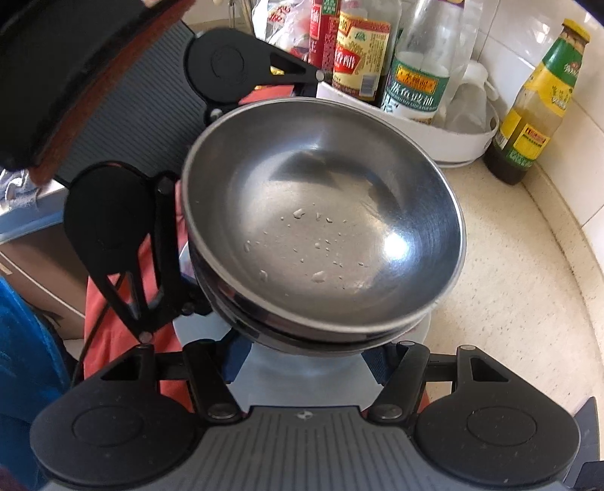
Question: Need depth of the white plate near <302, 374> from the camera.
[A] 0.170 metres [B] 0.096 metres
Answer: A

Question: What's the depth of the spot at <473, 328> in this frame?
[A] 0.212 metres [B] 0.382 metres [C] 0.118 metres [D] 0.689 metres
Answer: A

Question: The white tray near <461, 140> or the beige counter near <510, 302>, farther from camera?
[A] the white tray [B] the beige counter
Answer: A

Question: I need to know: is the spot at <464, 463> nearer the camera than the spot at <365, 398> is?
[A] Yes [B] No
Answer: A

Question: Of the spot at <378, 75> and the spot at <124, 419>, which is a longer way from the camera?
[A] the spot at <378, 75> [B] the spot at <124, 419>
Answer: A

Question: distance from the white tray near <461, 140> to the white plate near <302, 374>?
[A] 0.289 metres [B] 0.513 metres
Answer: A

